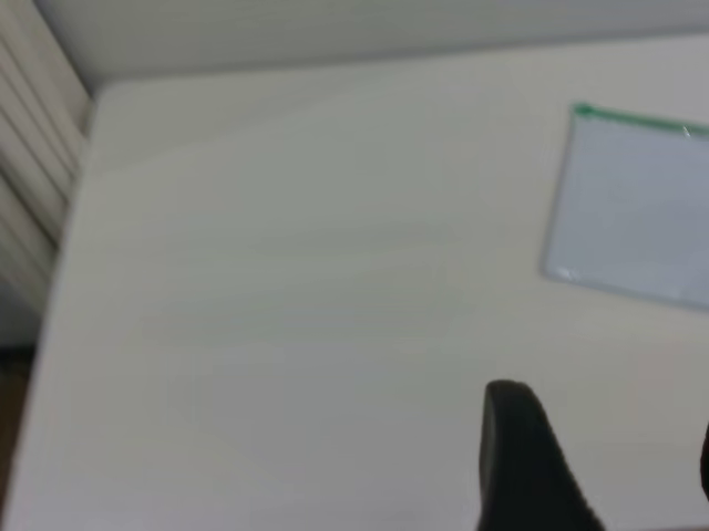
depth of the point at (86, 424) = 594 millimetres.
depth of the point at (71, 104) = 810 millimetres.
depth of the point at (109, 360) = 623 millimetres.
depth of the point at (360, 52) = 830 millimetres.
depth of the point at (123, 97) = 791 millimetres.
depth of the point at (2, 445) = 851 millimetres.
